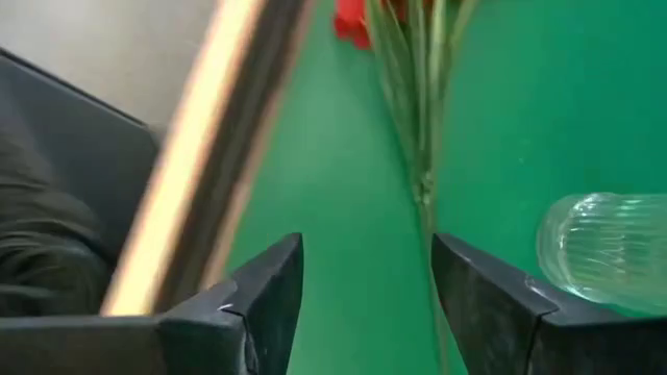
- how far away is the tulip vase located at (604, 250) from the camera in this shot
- approx. 0.200 m
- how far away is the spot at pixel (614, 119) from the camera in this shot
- approx. 0.230 m
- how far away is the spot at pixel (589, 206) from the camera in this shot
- approx. 0.215 m
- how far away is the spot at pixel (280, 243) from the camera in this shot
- approx. 0.092 m
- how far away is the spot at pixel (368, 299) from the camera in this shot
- approx. 0.210 m
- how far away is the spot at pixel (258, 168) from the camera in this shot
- approx. 0.210 m
